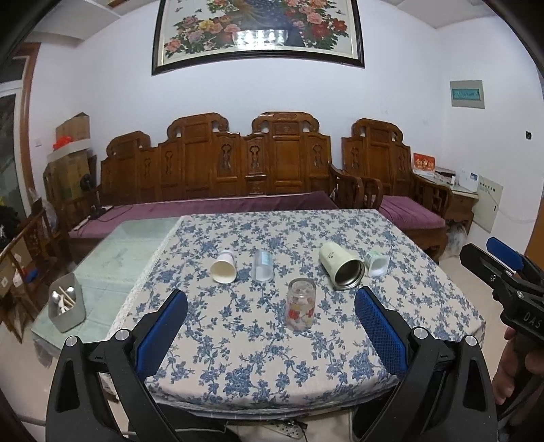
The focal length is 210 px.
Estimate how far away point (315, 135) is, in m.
1.500
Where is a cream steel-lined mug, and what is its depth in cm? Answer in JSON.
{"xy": [341, 265], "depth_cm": 47.4}
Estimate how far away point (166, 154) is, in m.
1.489
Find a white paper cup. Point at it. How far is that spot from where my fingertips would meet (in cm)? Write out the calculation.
Where the fingertips would meet: pixel (271, 285), depth ≈ 13.1 cm
White paper cup: pixel (223, 267), depth ≈ 53.0 cm
Ahead = object depth - fingertip depth = 53.0 - 13.1 = 39.9 cm
Right of the fingertips ≈ -12.4 cm
Down from the fingertips ≈ 6.0 cm
Straight-line distance = √(ahead² + right² + down²) = √(39.9² + (-12.4)² + 6.0²) = 42.2 cm
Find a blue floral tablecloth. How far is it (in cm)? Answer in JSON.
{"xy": [258, 360], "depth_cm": 33.9}
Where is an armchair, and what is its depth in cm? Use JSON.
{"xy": [394, 177], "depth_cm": 156.7}
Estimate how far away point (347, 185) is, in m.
1.227
